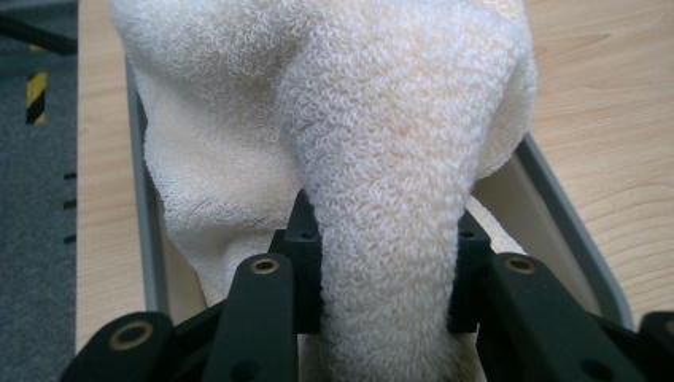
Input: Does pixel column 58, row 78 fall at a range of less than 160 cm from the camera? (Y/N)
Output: Y.
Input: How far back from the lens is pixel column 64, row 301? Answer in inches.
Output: About 31.4 in.
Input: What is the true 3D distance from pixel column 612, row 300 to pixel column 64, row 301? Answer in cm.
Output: About 102.0 cm.
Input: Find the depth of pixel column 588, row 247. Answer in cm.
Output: About 15.6 cm.
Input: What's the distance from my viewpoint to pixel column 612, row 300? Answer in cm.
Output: About 14.8 cm.
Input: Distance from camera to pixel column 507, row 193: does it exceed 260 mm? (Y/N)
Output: N.
